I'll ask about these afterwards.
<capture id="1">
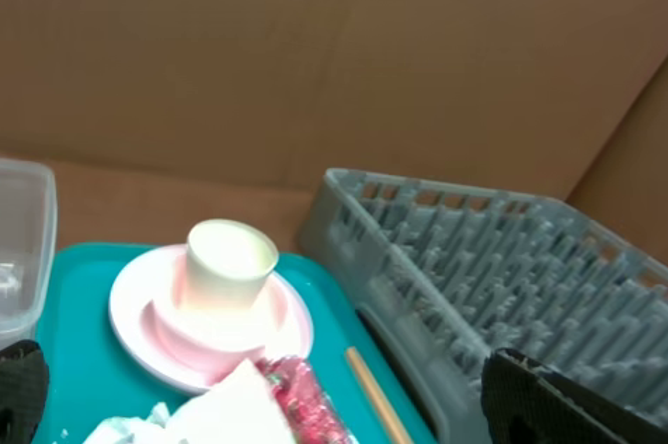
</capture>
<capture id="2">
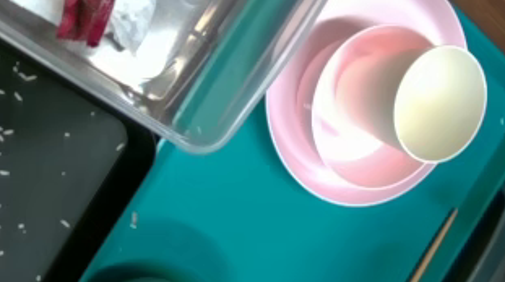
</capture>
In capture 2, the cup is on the right.
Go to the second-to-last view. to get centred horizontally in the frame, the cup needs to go right.
